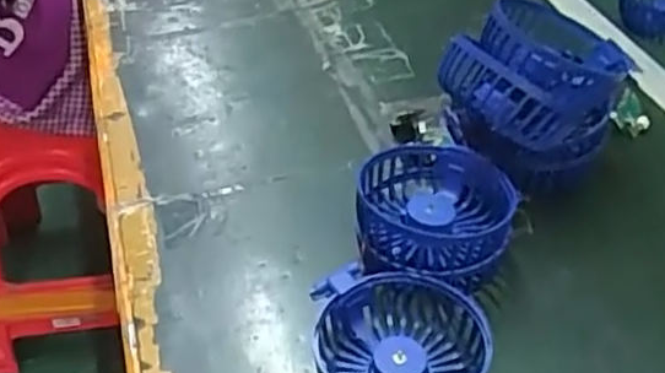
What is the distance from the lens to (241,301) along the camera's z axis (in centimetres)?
47.7

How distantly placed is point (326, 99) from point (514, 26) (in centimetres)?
16.2

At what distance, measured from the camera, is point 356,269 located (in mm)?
456

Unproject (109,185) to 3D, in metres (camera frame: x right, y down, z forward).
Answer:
(-0.157, 0.000, 0.564)

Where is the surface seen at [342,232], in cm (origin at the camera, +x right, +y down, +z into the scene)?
(0.6, 2.9, 51.6)

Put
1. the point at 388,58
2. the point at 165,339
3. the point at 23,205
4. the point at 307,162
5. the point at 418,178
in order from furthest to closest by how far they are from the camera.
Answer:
the point at 23,205
the point at 388,58
the point at 307,162
the point at 418,178
the point at 165,339

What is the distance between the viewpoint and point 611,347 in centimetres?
45.7

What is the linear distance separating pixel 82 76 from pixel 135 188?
1.574 feet

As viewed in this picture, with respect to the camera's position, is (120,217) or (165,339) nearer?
(165,339)

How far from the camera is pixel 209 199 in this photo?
0.550 m

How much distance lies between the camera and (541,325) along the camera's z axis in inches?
18.57

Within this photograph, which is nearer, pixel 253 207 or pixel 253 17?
pixel 253 207

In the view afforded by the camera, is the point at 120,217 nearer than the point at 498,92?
No

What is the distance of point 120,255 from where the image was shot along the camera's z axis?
51.0 cm

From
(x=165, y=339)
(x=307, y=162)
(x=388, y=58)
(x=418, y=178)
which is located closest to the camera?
(x=165, y=339)

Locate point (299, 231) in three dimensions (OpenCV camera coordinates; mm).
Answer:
(-21, 28, 519)

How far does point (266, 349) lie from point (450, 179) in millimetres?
153

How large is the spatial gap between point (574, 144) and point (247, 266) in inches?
8.40

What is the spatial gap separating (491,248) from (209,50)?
0.326 m

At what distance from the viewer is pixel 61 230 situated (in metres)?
1.517

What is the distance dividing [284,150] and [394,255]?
14.9cm

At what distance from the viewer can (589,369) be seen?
0.447 m

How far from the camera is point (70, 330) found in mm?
1210
